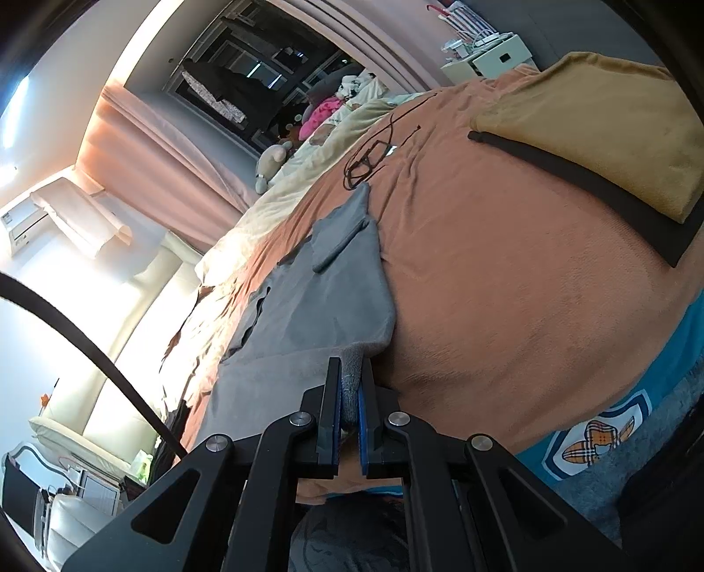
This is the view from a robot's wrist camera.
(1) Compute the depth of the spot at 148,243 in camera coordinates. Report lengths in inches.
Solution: It's 65.8 inches away.
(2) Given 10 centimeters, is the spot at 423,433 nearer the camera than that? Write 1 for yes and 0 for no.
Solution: 1
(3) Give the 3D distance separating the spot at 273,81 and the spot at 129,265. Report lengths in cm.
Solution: That's roughly 206.6 centimeters.
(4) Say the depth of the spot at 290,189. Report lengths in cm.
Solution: The depth is 131.3 centimeters.
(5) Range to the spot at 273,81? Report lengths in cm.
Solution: Maybe 200.6 centimeters.
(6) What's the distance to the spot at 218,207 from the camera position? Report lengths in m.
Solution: 1.698 meters or so.
